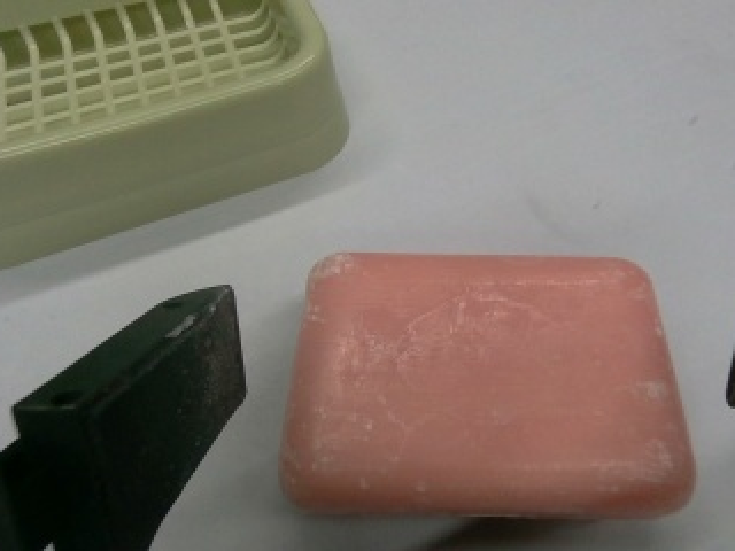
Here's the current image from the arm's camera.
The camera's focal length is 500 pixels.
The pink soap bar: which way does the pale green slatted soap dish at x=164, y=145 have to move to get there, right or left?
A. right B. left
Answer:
A.
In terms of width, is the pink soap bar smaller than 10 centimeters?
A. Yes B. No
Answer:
A.
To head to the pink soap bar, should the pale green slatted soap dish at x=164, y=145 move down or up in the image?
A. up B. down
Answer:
B.
